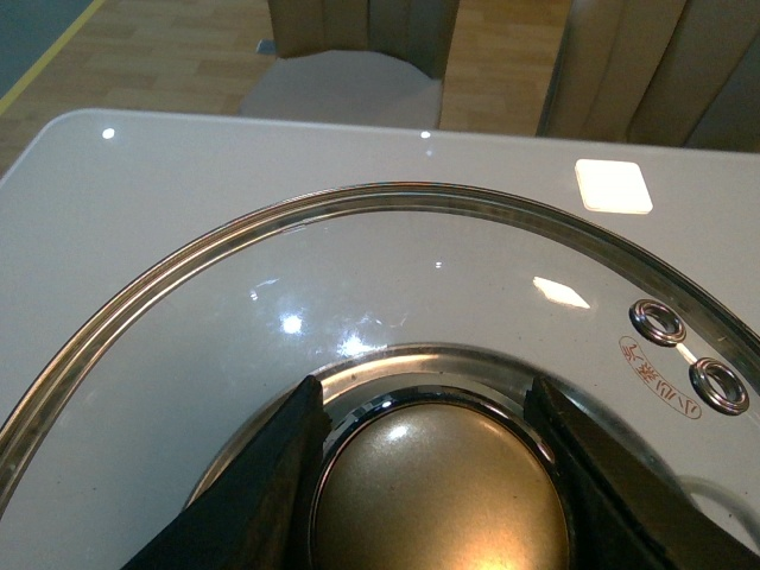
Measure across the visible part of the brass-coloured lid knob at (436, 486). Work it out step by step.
Actual span ≈ 3.9 cm
Edge pixels: (323, 486), (553, 486)
Span in pixels = 553 - 323 = 230 px
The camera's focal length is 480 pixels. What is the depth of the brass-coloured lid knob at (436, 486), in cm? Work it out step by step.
Distance from the camera = focal length * actual span / span in pixels = 480 * 3.9 / 230 = 8.1 cm
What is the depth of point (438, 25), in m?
1.103
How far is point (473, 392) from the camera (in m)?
0.088
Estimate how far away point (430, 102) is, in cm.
114.0
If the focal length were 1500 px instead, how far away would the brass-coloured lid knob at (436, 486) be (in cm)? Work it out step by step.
Distance from the camera = focal length * actual span / span in pixels = 1500 * 3.9 / 230 = 25.4 cm
